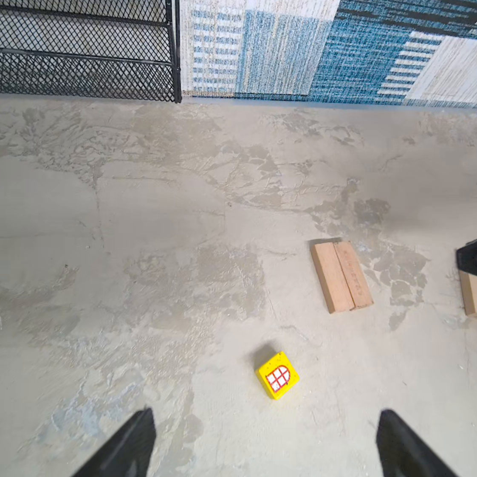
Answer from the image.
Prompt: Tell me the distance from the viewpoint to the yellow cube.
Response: 261 millimetres

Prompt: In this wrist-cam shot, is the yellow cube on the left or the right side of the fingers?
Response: right

